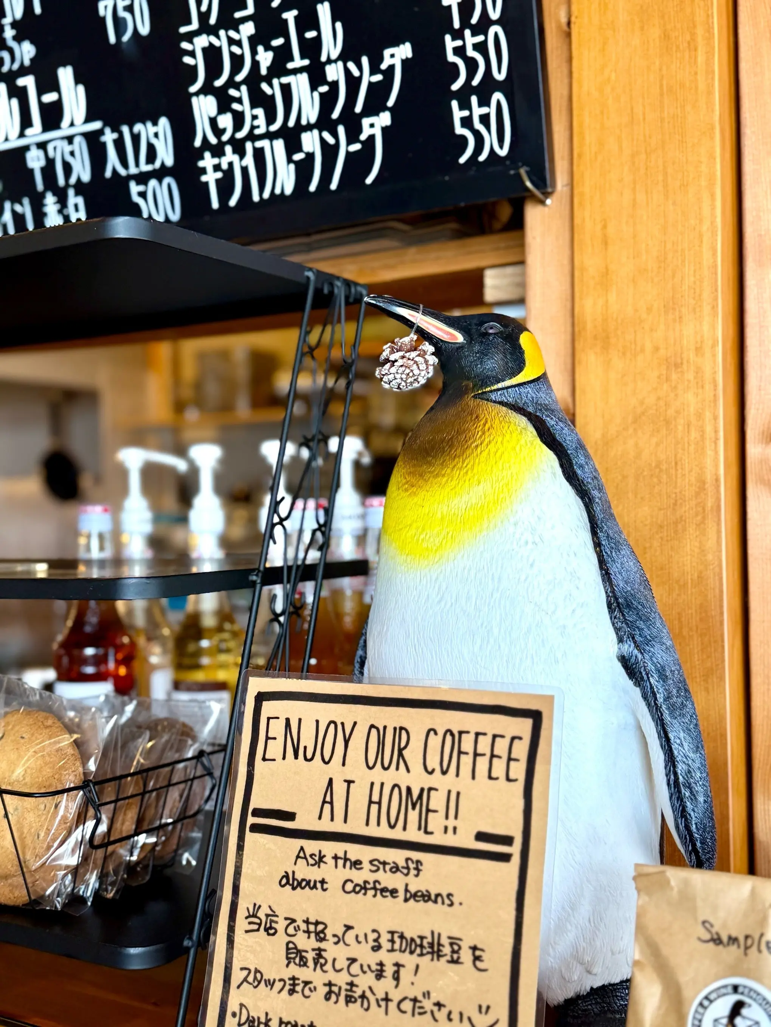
In reality, the amber liquid bottle at (95, 627) is 0.2 feet wide.
